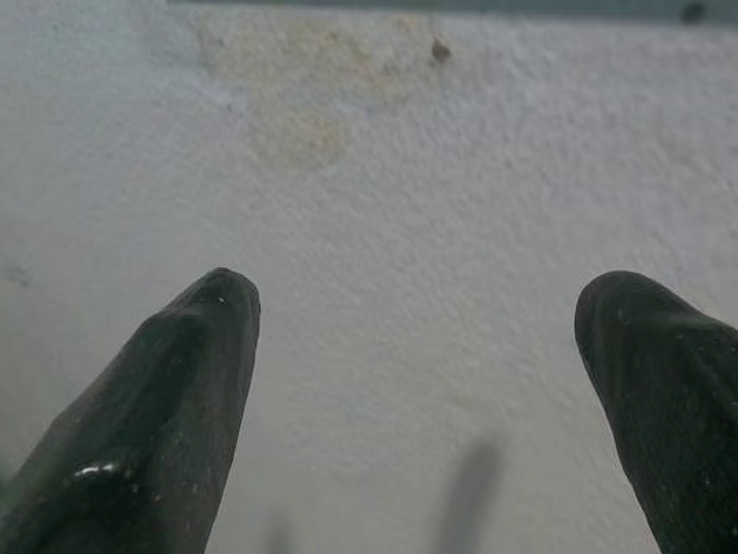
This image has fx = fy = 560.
Please report the distance between the lens and point <206, 472>.
2.9 inches
Compared with point <506, 33>, is point <620, 396> closer to the camera? Write 1 for yes and 0 for no.
1
Taking point <467, 253> as the reference, how far behind it is point <531, 469> in depth?
1.1 inches
Along the viewing direction, how far away is point <242, 373>?
3.6 inches
Could you estimate how far point <328, 325> is from the camera?
8.2 inches
